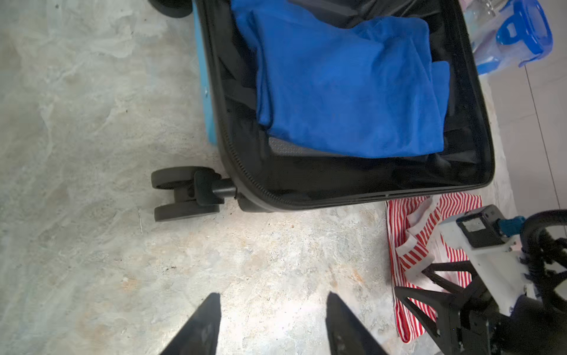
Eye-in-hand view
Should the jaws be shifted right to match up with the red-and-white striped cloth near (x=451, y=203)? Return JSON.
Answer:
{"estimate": true}
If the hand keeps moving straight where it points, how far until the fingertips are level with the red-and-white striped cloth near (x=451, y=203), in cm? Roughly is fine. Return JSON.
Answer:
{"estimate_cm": 25}
